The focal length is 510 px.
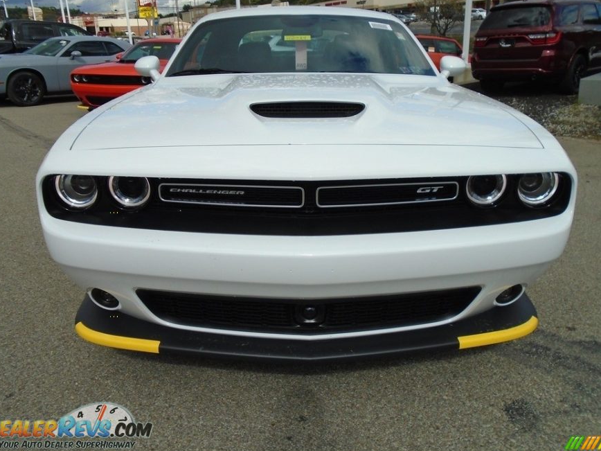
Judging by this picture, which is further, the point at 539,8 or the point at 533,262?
the point at 539,8

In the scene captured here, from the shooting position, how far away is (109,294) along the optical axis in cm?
186

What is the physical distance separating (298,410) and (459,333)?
66 centimetres

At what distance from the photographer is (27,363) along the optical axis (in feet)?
7.15

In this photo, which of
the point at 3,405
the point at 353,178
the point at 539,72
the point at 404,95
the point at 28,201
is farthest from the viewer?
the point at 539,72

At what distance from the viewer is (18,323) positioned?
98.1 inches

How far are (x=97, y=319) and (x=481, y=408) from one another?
148cm

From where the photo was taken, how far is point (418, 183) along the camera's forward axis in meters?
1.65

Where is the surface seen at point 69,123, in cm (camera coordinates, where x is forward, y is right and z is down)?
(866, -394, -174)

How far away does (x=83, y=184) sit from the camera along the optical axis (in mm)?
1773

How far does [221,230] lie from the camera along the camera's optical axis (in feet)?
5.40

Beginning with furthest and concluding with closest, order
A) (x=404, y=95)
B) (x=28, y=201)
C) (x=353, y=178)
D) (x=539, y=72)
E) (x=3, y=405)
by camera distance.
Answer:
(x=539, y=72) > (x=28, y=201) > (x=404, y=95) > (x=3, y=405) > (x=353, y=178)

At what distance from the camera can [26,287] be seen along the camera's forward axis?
113 inches

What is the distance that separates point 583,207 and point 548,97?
5.65m

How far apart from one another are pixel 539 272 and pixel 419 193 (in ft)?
1.80

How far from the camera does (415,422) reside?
1.84m

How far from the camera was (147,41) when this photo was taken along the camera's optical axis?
9.48 meters

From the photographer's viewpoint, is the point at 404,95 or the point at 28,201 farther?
the point at 28,201

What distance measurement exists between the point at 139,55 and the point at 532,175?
28.9ft

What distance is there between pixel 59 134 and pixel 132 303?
22.0 feet

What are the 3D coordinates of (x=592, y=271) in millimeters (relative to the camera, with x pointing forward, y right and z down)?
(3013, 1738, 276)

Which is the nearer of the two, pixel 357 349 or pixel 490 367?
pixel 357 349

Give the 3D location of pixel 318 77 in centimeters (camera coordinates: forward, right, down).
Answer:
(266, 9, -78)
